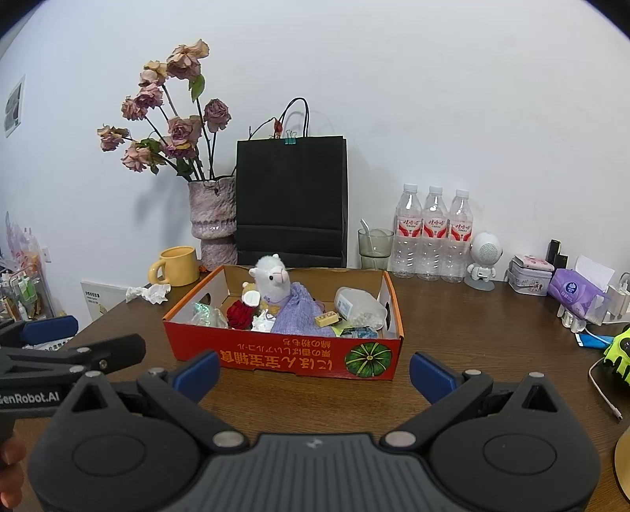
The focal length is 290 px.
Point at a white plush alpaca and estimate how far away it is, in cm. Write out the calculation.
Location: (270, 274)
Endpoints: (261, 257), (283, 305)
Size in pixels = sqrt((283 - 261)^2 + (305 - 257)^2) = 53 px
Real size: about 8.3 cm
Depth = focal length * real size / size in pixels = 290 * 8.3 / 53 = 45.4 cm
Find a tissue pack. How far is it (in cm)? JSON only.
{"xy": [567, 281], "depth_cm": 45.9}
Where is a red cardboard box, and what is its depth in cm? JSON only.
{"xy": [315, 356], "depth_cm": 36.3}
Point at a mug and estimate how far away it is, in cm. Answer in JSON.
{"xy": [178, 264], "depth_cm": 63.8}
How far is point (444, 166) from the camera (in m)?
0.613
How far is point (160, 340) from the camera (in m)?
0.454
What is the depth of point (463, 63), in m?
0.486
